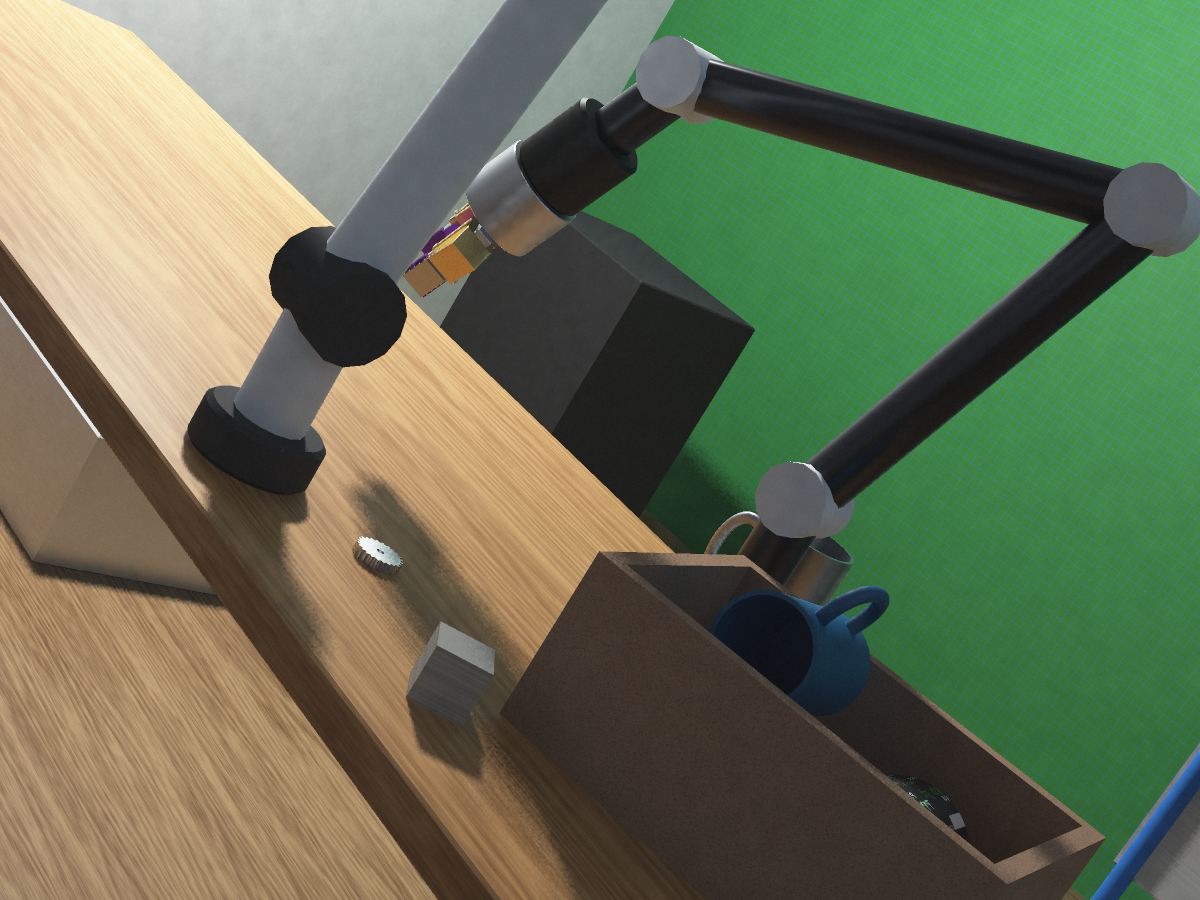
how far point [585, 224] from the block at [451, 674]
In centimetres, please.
334.7
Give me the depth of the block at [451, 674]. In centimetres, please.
105.9
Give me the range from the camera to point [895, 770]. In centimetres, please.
118.2
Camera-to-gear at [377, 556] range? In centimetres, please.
121.5
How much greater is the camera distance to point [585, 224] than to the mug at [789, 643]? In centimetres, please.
316.0
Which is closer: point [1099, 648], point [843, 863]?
point [843, 863]
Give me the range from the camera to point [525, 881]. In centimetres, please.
94.2
